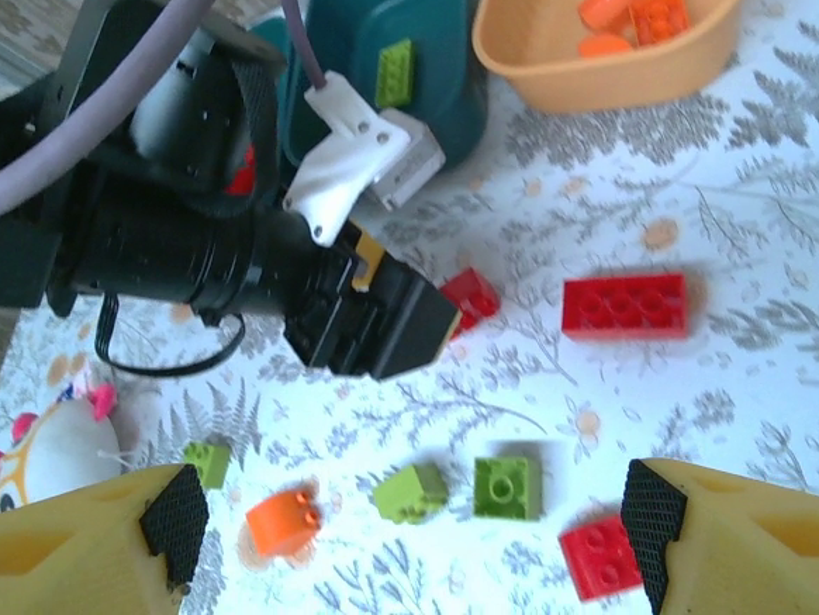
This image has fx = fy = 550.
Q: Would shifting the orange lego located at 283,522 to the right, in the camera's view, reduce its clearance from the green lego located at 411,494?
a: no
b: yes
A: b
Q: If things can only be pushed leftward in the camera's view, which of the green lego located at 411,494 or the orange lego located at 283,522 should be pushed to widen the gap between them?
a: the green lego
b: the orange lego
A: b
